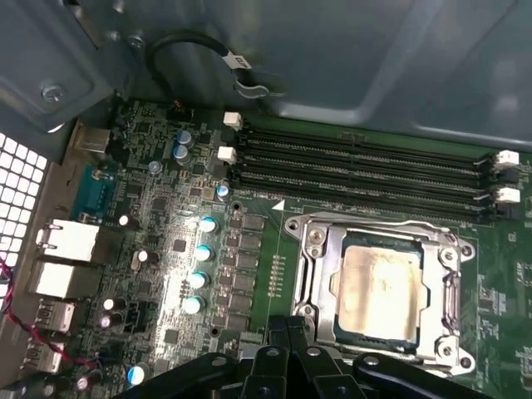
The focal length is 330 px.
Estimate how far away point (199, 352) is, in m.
0.16
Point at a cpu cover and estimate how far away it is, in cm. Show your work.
Pixel: (453, 292)
Endpoints: (296, 283), (458, 301)
Size in the image = sqrt((458 - 296)**2 + (301 - 283)**2) = 163 px
Physical size ~ 8.2 cm
Depth = focal length * physical size / size in the image = 330 * 8.2 / 163 = 16.6 cm
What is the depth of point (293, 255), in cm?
17.5
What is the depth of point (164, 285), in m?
0.17
